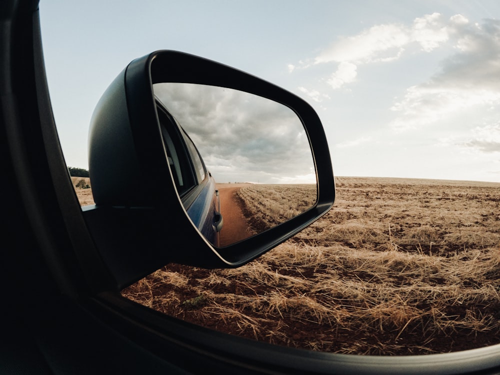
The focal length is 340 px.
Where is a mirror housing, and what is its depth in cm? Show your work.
Position in the image: (147, 176)
Opposite edges: (89, 224), (297, 96)
Size in the image = √((297 - 89)² + (224 - 96)²) = 244 px
Physical size ≈ 24.0 cm
Distance = focal length · physical size / size in the image = 340 · 24.0 / 244 = 33.4 cm
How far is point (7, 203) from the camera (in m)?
0.305
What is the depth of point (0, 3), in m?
0.288
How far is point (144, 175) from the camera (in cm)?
31.5
